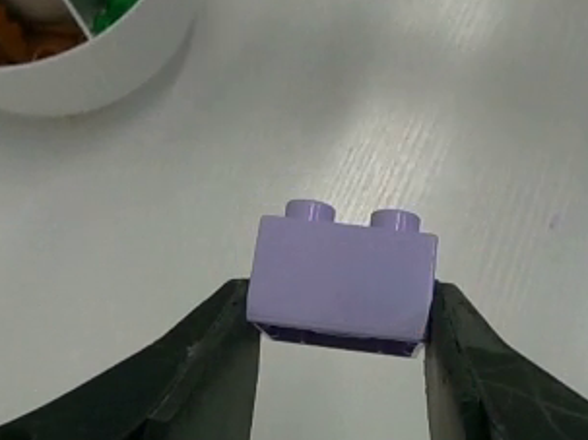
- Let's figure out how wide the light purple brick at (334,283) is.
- ~2.1 cm
